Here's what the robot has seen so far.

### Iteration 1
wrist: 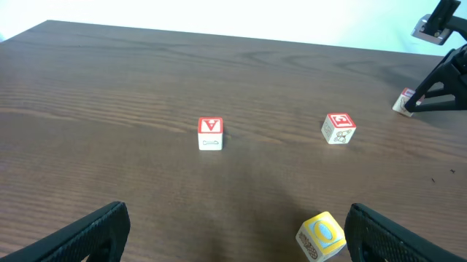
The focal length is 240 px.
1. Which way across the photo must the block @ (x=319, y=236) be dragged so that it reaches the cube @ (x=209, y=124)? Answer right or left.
left
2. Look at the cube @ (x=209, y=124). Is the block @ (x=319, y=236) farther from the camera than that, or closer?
closer
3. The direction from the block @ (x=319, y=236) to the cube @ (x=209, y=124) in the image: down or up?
up

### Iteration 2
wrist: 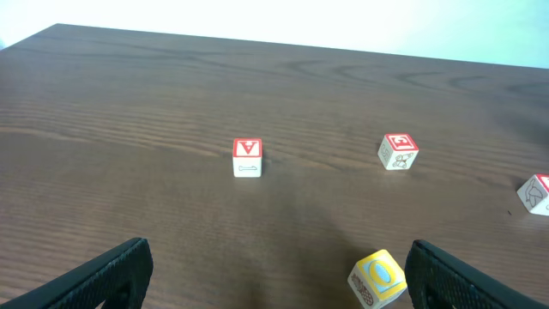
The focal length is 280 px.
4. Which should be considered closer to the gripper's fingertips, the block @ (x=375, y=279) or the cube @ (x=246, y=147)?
the block
